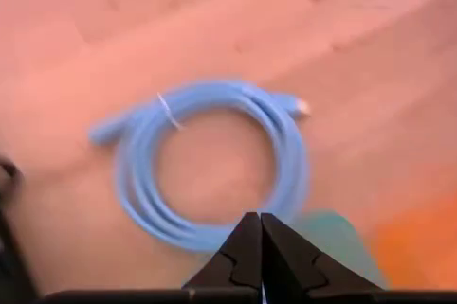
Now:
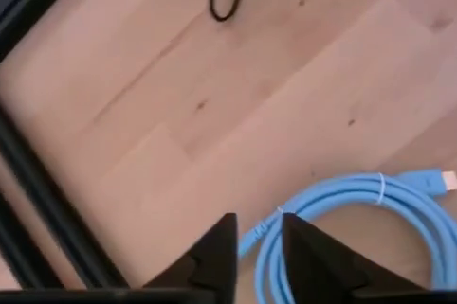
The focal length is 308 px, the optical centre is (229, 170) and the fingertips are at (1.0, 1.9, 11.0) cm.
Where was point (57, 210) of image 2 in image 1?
out of view
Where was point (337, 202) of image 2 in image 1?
[215, 104]
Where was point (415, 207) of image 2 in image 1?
[278, 125]
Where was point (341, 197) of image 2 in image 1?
[220, 102]
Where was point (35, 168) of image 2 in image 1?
out of view
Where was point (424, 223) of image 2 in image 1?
[280, 139]
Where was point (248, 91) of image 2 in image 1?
[159, 2]
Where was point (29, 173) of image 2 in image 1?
out of view
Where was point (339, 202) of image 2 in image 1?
[217, 105]
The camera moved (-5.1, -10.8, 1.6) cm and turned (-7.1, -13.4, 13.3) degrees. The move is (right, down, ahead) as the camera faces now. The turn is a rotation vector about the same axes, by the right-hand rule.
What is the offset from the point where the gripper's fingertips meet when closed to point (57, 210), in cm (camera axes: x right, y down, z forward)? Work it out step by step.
Same point in image 1: out of view, so can't triangulate
Estimated depth ~ 27.4 cm
Right of the camera ~ -15.4 cm
Down from the camera ~ 3.7 cm
Offset = (right, down, depth) - fingertips = (-15.4, 3.7, 27.4) - (1.0, 1.9, 11.0) = (-16.4, 1.8, 16.4) cm
Between the fingers? no
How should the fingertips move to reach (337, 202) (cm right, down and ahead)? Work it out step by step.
Same point in image 1: (215, 104)
Lens distortion: small
With the camera's turn undone = (215, 104) rotated by (7.1, 13.4, -13.3) degrees = (268, 59)
Disparity in y = 59 - 202 = -143 px
Pixels from centre = 59 - 170 = -111 px
Depth = (focal length * move down - pixels from centre * move ahead) / disparity = (308 * (-10.8) - (-111) * 1.6) / (-143) = (-3326.4 - (-177.6)) / (-143) = -3148.8 / (-143) = 22.0 cm
Right of the camera = (x - centre x) * depth / focal length = (337 - 229) * 22.0 / 308 = 7.7 cm
Down from the camera = (y - centre y) * depth / focal length = (202 - 170) * 22.0 / 308 = 2.3 cm
Offset = (right, down, depth) - fingertips = (7.7, 2.3, 22.0) - (1.0, 1.9, 11.0) = (6.7, 0.4, 11.0) cm
Between the fingers? no
